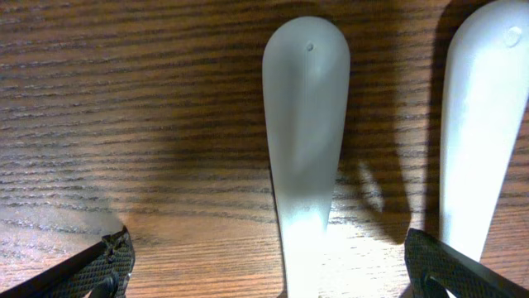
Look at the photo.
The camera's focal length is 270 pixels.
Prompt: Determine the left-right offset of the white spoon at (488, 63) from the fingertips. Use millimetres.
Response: 56 millimetres to the right.

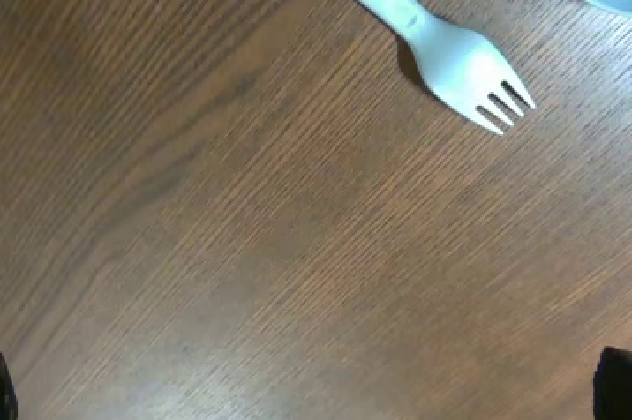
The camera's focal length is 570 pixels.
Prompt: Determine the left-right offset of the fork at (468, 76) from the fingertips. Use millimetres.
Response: 63 millimetres to the right.

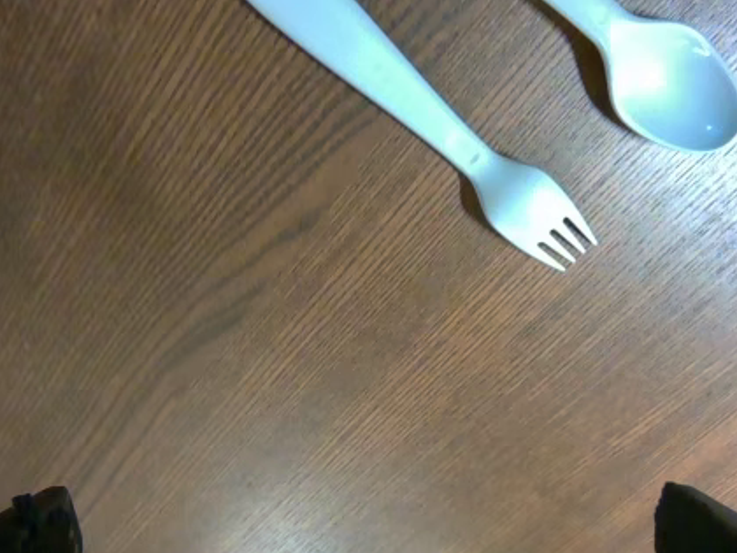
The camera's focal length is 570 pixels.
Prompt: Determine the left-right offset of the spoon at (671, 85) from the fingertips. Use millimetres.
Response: 104 millimetres to the right.

